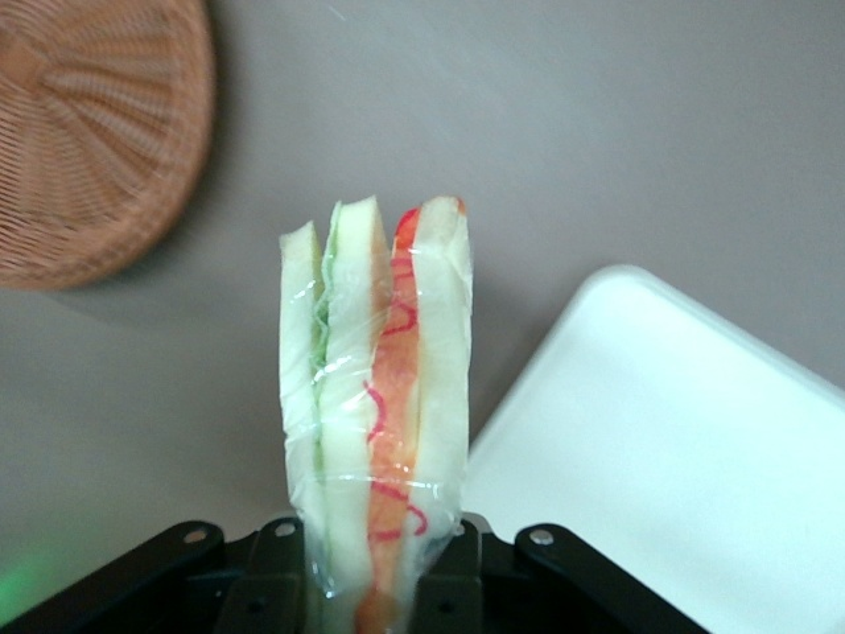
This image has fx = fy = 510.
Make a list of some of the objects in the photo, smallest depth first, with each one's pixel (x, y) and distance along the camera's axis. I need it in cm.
brown wicker basket: [106, 106]; 35.0 cm
white plastic tray: [703, 460]; 40.9 cm

